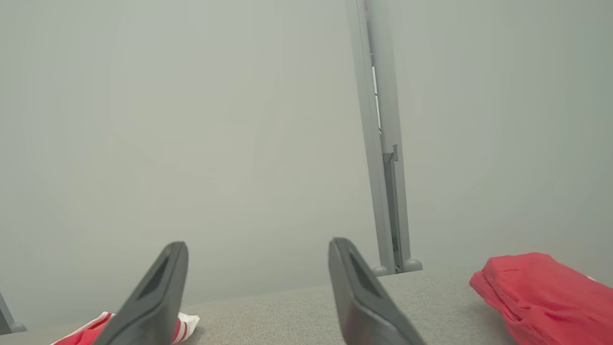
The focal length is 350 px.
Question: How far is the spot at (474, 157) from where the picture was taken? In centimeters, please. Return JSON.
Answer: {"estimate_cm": 74.6}

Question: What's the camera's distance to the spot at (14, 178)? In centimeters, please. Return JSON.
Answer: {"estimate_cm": 70.4}

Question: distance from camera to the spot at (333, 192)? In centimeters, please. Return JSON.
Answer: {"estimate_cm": 74.7}

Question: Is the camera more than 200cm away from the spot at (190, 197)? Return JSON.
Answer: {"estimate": false}

